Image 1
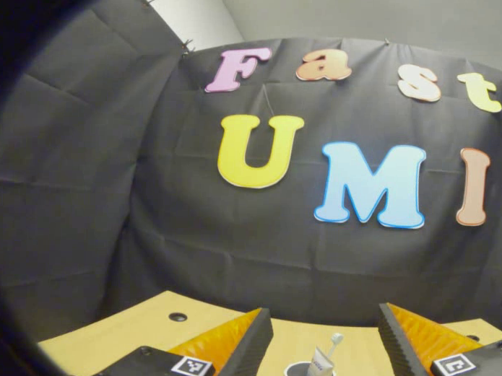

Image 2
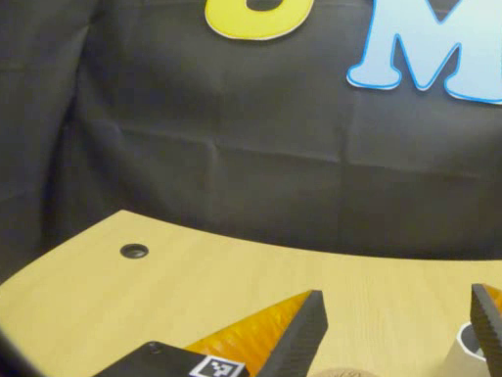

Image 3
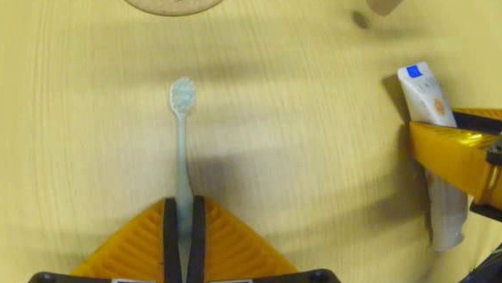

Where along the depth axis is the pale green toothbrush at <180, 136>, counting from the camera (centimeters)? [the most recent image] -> 17.0 cm.
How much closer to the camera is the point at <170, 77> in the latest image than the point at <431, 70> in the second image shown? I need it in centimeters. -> 39.6 cm.
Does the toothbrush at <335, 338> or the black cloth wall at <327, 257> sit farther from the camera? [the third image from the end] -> The black cloth wall.
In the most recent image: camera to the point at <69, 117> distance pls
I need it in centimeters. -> 15.6 cm.
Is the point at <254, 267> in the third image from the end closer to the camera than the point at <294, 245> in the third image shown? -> No.
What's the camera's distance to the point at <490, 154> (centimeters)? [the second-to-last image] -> 55.7 cm.
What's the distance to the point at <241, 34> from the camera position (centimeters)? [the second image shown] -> 72.3 cm.
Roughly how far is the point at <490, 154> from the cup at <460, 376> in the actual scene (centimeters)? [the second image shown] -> 58.7 cm.
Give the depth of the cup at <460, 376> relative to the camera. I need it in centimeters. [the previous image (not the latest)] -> 22.0 cm.
